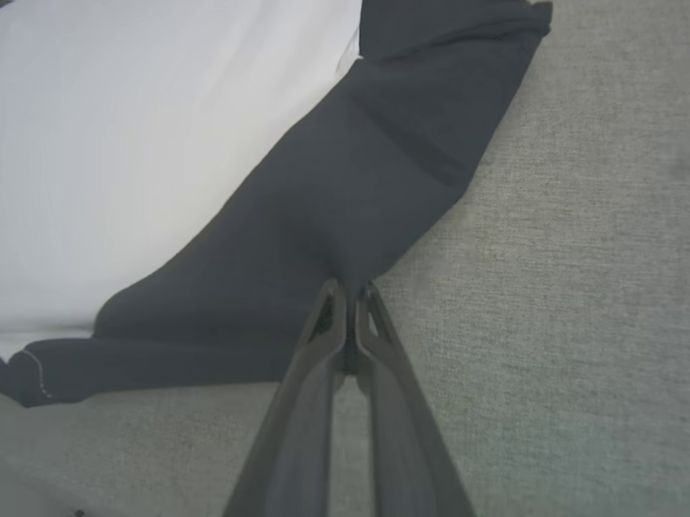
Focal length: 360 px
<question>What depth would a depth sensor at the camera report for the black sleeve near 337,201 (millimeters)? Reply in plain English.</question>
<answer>Looks like 131 millimeters.</answer>
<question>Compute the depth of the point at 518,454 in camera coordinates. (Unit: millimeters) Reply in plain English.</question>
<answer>115 millimeters or so.</answer>
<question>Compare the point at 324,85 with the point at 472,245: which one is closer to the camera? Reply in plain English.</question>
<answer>Looks like the point at 472,245.</answer>
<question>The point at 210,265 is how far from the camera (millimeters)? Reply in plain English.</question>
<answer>Looks like 144 millimeters.</answer>
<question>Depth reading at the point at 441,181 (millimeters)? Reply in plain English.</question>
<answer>142 millimeters or so.</answer>
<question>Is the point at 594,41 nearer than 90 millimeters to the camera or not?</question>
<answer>No</answer>
